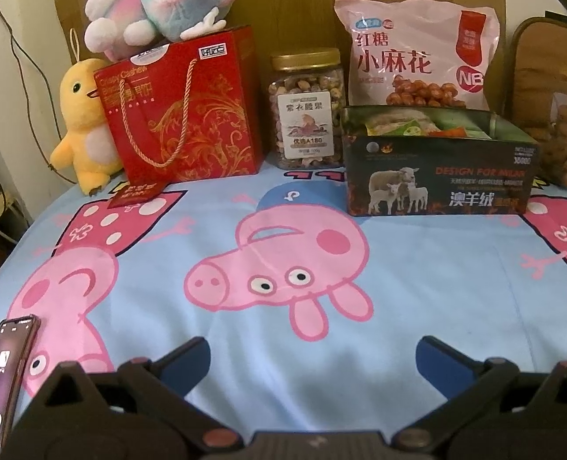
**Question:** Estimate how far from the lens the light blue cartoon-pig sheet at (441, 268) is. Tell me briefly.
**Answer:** Roughly 9.7 in from the viewpoint.

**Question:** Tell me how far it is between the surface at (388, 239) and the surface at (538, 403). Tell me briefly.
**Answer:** 9.4 in or so.

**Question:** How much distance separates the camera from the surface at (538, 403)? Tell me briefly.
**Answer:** 2.0 in, roughly.

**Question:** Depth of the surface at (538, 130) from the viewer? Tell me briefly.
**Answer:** 15.5 in, roughly.

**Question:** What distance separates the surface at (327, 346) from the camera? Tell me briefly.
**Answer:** About 8.2 in.

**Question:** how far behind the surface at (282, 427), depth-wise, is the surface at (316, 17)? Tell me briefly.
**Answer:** by 9.5 in

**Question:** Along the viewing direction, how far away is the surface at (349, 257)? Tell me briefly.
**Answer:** Around 10.8 in.

